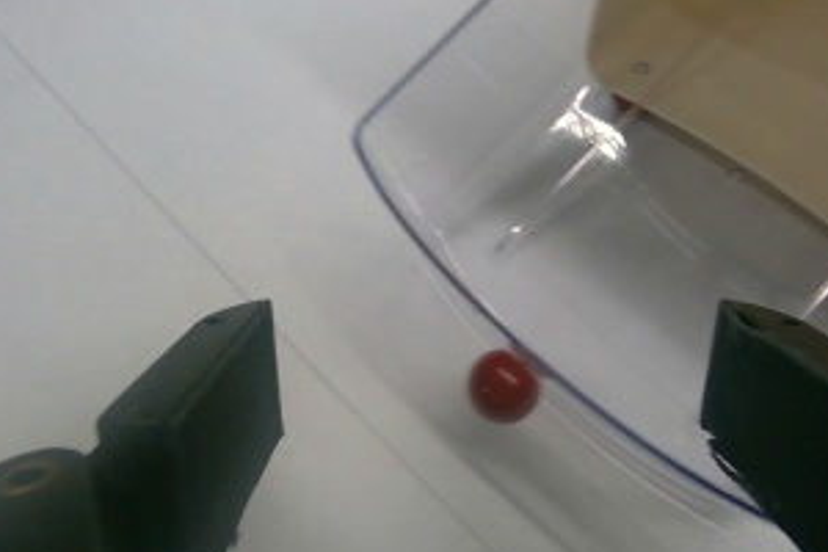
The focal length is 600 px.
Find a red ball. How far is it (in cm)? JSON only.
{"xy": [500, 382], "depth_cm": 13.5}
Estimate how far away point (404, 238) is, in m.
0.195
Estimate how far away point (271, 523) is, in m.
0.158
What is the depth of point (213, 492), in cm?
7.4
